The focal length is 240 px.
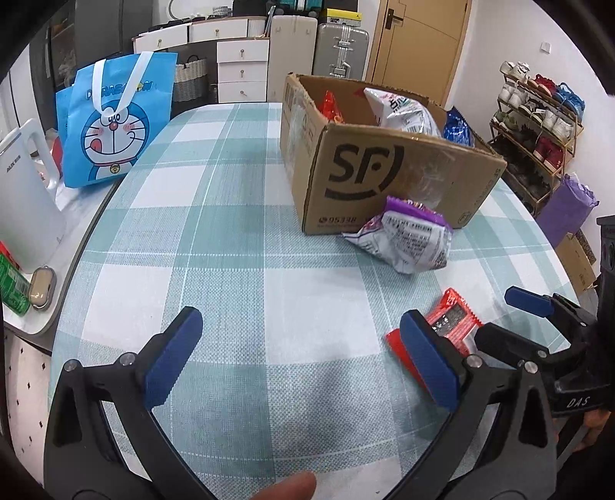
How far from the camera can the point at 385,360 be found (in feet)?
0.597

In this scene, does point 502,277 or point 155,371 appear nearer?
point 155,371

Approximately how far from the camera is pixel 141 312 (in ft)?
0.603

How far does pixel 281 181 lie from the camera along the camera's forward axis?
0.331m

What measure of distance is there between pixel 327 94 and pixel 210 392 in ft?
1.144

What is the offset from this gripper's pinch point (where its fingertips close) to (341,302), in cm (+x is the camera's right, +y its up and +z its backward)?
(3.9, -2.4, -8.7)

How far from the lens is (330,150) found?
181 mm

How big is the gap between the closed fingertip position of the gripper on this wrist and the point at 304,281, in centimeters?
10.0

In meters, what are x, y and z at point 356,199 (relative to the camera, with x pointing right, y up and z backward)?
(0.056, 0.042, -0.230)

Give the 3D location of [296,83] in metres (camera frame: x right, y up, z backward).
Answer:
(-0.005, 0.194, -0.244)

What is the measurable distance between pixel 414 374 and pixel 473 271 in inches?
7.01

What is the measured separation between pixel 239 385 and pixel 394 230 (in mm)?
180

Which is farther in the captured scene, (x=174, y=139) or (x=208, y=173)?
(x=174, y=139)

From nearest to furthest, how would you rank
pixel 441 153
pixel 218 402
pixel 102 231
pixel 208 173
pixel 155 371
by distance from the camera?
pixel 155 371 < pixel 218 402 < pixel 441 153 < pixel 102 231 < pixel 208 173

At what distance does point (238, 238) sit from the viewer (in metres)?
0.256

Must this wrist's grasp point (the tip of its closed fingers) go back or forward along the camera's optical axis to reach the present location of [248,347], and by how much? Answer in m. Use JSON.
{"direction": "forward", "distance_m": 0.051}

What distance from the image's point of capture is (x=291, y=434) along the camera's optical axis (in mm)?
136

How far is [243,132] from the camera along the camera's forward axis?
17.13 inches

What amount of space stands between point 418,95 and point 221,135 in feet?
1.250

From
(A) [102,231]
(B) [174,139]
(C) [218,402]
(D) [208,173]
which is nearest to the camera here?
(C) [218,402]

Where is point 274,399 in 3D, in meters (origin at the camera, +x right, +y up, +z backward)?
(-0.020, -0.124, -0.154)

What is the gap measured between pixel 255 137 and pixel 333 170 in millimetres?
285

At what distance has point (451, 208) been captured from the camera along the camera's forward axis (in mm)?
263

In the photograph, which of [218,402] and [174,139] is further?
[174,139]

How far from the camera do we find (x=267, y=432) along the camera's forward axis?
0.443 feet

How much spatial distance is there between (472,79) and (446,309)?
3.627 metres

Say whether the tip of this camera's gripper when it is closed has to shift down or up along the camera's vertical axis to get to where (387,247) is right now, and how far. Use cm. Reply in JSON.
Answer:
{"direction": "up", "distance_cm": 2.9}
